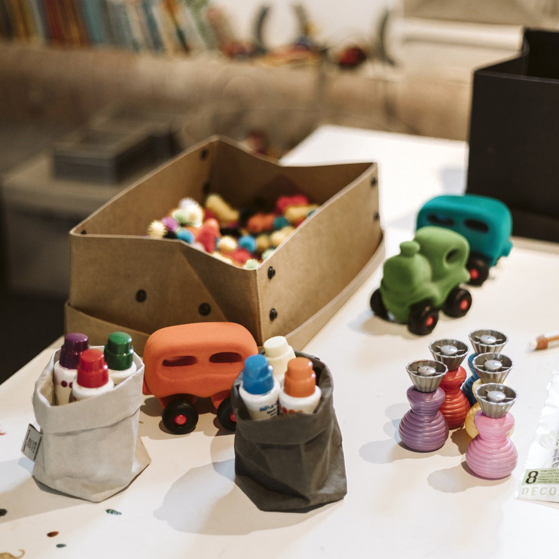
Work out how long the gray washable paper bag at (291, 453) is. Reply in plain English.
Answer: Roughly 124 mm.
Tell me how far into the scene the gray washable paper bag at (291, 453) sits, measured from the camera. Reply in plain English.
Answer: 826 mm from the camera.
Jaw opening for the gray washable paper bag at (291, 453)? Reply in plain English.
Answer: About 88 mm across.
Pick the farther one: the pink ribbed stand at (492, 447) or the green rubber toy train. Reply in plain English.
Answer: The green rubber toy train is farther.
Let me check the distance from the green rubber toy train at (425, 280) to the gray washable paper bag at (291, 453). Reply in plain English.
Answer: Estimated: 311 mm.
